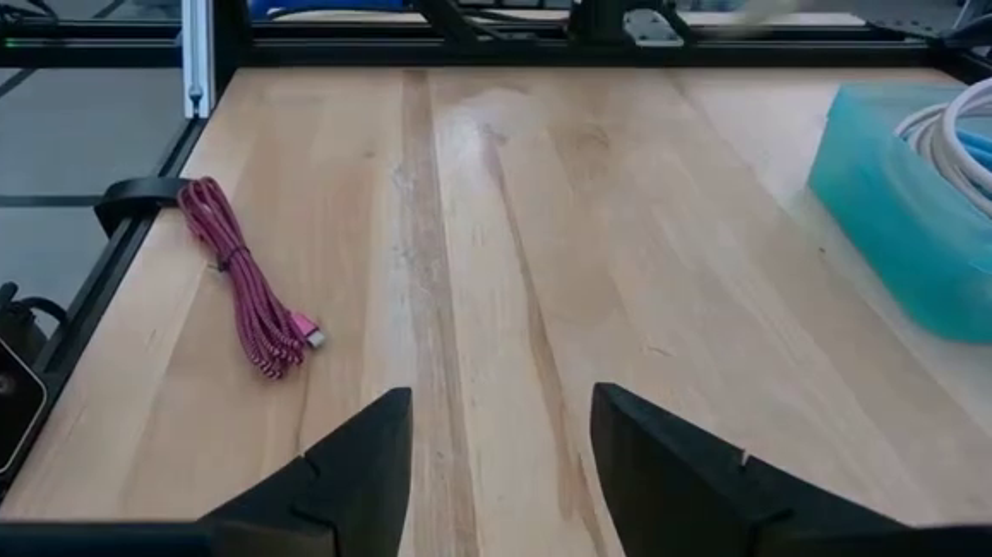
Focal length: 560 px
end effector approach offset of the teal bin at [917, 230] = 203 mm
the teal bin at [917, 230] horizontal side vs hand = Right
